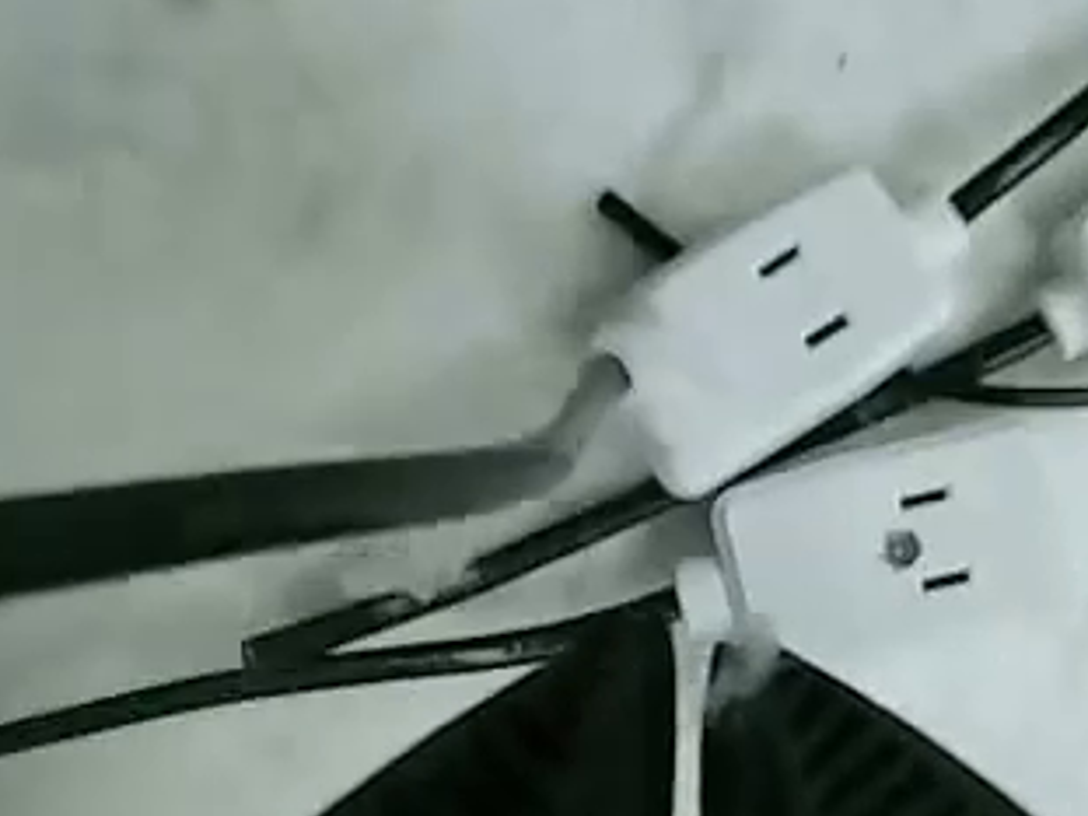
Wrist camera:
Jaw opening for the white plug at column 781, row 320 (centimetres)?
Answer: About 3.1 cm.
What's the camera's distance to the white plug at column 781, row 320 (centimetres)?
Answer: About 23.6 cm.
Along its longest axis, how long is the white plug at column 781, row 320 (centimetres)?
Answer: Approximately 5.9 cm.
